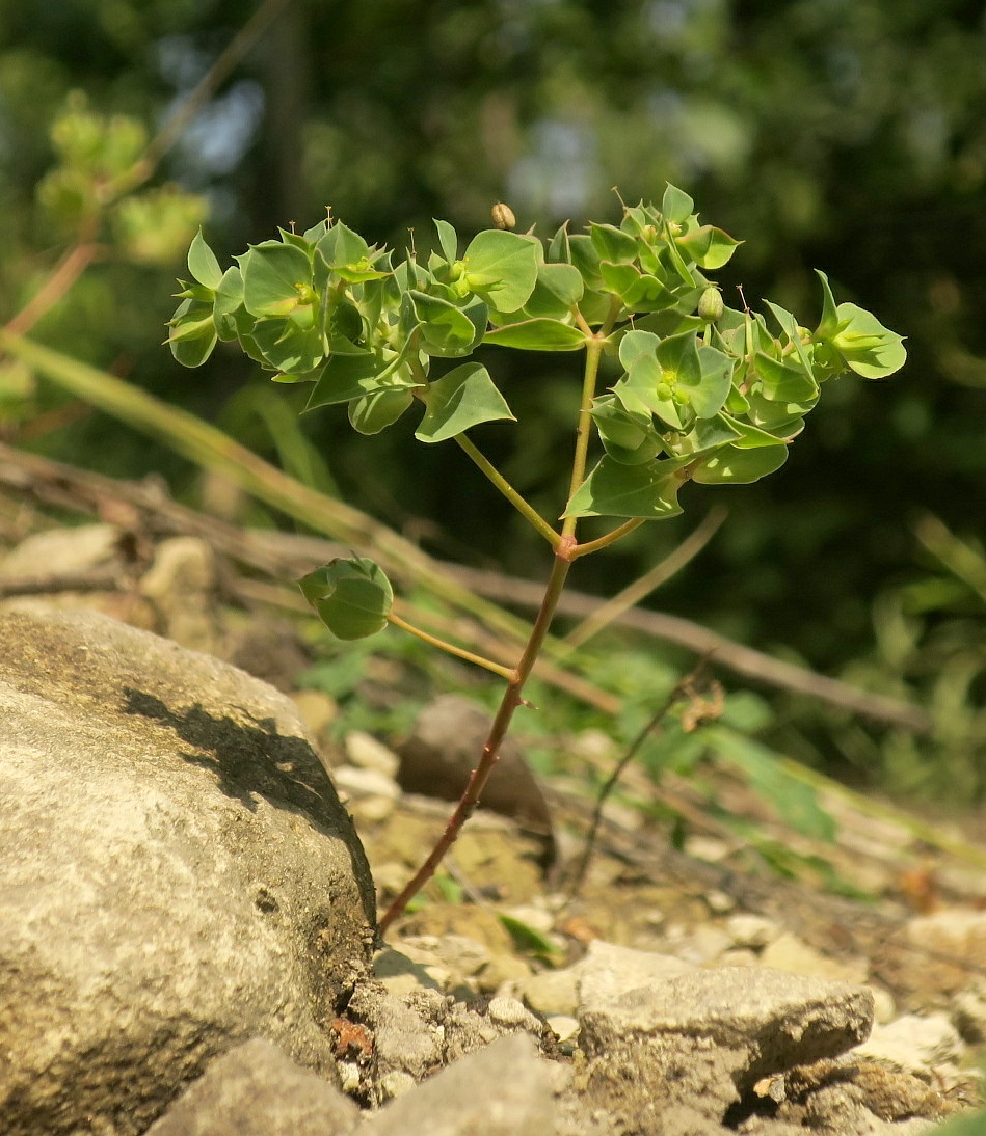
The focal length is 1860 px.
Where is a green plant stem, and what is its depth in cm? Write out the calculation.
Pixel: (489, 746)
Endpoints: (383, 932), (567, 544)
Size in pixels = √((567 - 383)² + (932 - 544)²) = 429 px
Real size ≈ 6.0 cm
Distance = focal length × real size / size in pixels = 1860 × 6.0 / 429 = 26.0 cm
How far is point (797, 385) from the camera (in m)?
0.239
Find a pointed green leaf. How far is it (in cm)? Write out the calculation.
Pixel: (628, 491)
Endpoints: (573, 496), (680, 485)
Size in pixels = √((680 - 573)² + (496 - 485)²) = 108 px
Real size ≈ 1.4 cm
Distance = focal length × real size / size in pixels = 1860 × 1.4 / 108 = 24.1 cm
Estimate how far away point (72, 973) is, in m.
0.222
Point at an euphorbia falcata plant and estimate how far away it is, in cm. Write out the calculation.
Pixel: (544, 304)
Endpoints: (176, 355), (891, 373)
Size in pixels = √((891 - 176)² + (373 - 355)²) = 715 px
Real size ≈ 9.3 cm
Distance = focal length × real size / size in pixels = 1860 × 9.3 / 715 = 24.2 cm
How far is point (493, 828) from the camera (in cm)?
36.7
